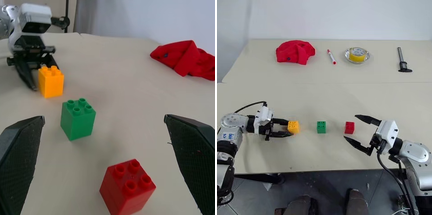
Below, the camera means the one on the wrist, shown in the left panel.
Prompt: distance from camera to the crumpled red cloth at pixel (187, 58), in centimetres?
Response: 52.4 cm.

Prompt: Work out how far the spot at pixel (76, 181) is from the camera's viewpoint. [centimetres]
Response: 17.8 cm.

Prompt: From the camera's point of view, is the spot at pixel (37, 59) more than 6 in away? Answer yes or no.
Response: Yes.

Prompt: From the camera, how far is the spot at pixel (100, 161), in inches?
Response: 8.2 in.

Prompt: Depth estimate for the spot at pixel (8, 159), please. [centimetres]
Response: 5.9 cm.

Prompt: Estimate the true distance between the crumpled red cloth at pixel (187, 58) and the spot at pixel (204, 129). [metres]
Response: 0.510 m.

